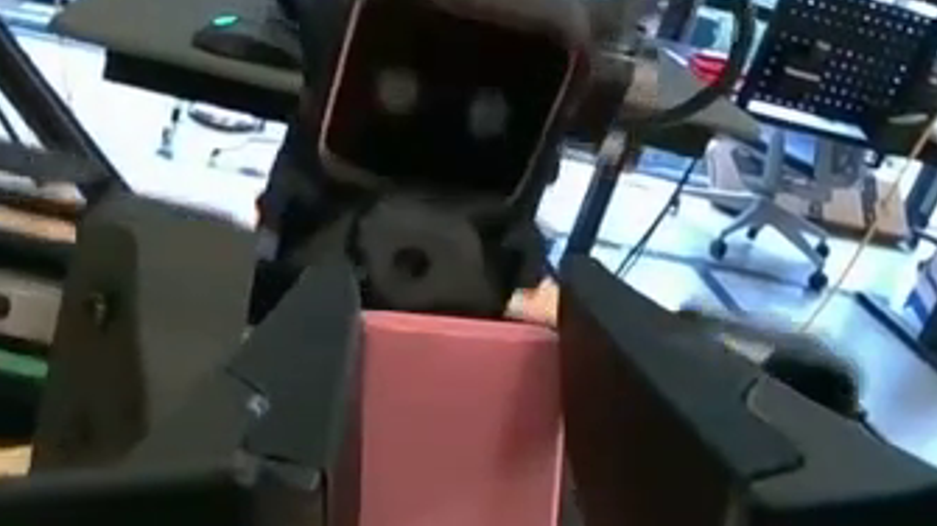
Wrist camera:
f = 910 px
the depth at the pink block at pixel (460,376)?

Around 0.091 m.

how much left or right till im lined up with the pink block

Left: 0.005 m.

